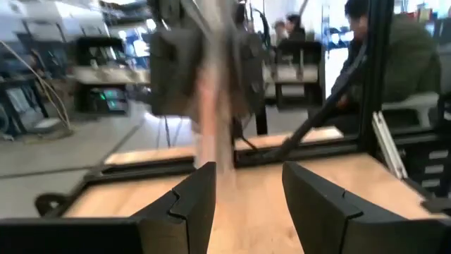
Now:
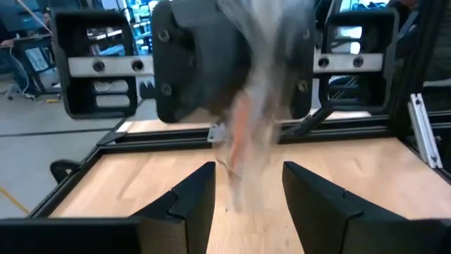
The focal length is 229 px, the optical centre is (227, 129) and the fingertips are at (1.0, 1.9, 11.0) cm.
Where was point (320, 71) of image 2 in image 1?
[272, 81]
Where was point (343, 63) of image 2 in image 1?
[289, 76]
